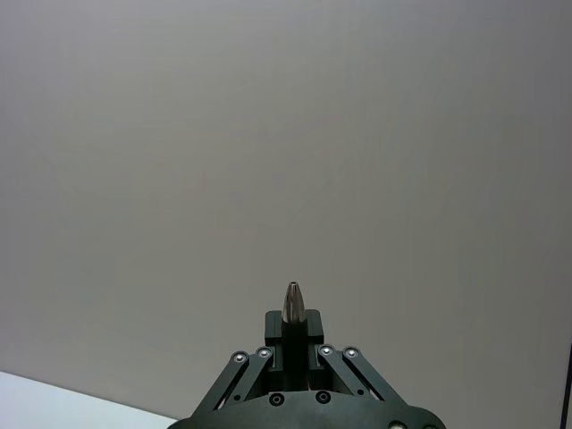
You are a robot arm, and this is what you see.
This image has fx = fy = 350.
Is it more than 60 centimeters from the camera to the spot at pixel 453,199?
no
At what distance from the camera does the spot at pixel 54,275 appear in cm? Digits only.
49.2
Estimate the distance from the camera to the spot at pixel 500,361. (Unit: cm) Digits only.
32.7
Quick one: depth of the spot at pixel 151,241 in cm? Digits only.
43.4
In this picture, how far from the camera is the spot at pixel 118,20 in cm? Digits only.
40.9
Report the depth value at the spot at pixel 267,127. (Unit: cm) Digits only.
37.1
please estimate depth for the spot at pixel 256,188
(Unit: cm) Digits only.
38.3
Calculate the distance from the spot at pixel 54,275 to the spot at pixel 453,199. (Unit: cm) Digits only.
51.8
